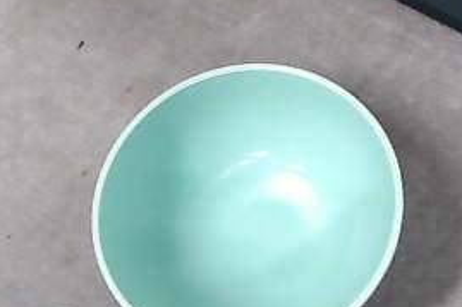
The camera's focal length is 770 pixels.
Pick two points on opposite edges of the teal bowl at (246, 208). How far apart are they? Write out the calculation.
Actual span ~ 12.5 cm
Opposite edges: (93, 211), (402, 211)
Apparent span = 402 - 93 = 309 px
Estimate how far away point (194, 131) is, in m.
0.347
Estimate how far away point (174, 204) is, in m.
0.355
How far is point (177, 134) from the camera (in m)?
0.345
